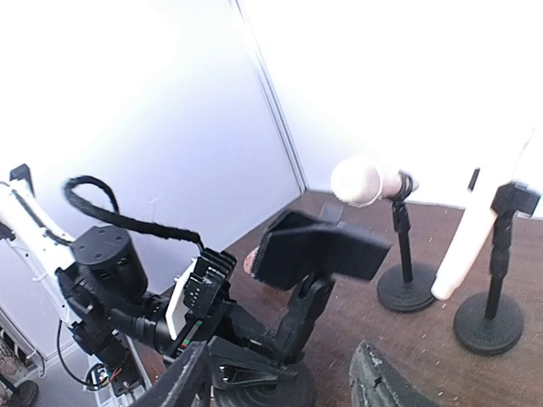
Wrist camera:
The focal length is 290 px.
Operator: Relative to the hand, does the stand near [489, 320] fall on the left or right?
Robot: Looks like right.
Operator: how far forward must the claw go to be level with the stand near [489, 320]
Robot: About 14.8 centimetres.
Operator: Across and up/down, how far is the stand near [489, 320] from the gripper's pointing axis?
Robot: Go 29.4 centimetres to the right and 18.5 centimetres down.
